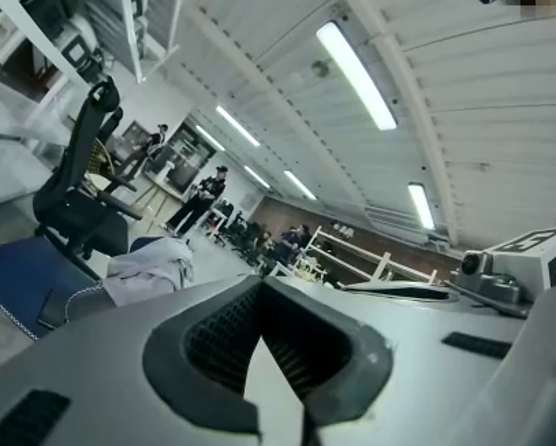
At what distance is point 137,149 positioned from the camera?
4.088 meters

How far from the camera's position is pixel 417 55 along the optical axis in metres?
1.232

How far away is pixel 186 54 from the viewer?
2910 millimetres

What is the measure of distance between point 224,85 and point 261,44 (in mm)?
1651

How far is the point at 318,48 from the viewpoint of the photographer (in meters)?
1.717

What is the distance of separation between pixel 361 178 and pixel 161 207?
11.458 ft

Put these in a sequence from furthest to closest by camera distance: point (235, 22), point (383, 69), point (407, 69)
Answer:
point (235, 22), point (383, 69), point (407, 69)

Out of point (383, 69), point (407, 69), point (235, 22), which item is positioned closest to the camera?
point (407, 69)

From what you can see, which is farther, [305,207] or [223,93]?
[305,207]

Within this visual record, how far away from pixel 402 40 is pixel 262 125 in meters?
3.237

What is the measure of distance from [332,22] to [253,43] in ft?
4.955

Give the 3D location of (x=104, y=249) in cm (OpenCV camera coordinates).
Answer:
(-86.1, 17.7, 85.7)

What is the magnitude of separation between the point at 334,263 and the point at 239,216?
238.2 centimetres

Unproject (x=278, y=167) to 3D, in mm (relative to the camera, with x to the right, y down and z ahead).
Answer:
(12, -1392, 5081)

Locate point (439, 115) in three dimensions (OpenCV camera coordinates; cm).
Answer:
(170.1, -100.3, 166.0)

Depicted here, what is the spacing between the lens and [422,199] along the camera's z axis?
2.557m

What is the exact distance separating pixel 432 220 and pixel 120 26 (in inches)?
162.69

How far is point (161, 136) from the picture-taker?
12.708 feet

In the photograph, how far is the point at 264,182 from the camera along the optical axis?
4.994 metres

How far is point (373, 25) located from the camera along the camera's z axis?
1.067m

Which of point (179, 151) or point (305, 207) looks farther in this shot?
point (305, 207)

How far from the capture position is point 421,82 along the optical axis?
4.778 feet
